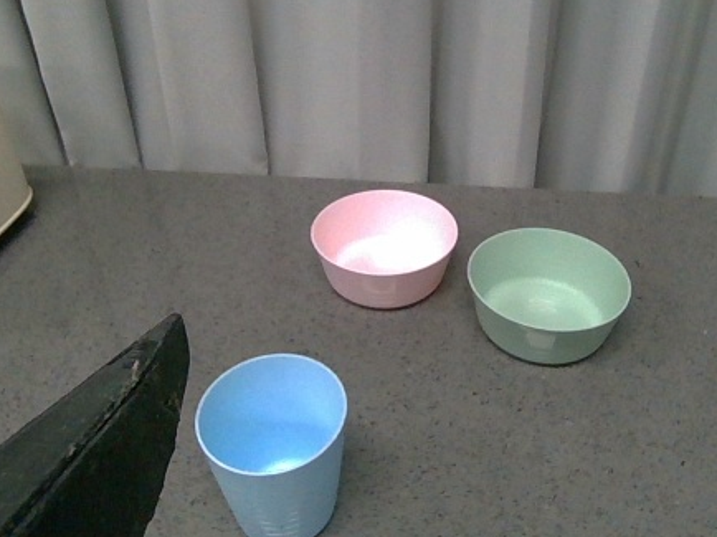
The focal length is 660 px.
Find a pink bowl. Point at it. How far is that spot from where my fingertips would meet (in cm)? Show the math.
Where the fingertips would meet: pixel (442, 332), depth ≈ 10.0 cm
Pink bowl: pixel (384, 243), depth ≈ 58.8 cm
Forward = object depth - fingertip depth = 58.8 - 10.0 = 48.8 cm
Right of the fingertips ≈ -1.4 cm
Down from the fingertips ≈ 3.0 cm
Straight-line distance = √(forward² + right² + down²) = √(48.8² + (-1.4)² + 3.0²) = 48.9 cm
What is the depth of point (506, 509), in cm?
37.4
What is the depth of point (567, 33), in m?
0.636
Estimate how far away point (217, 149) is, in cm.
69.6
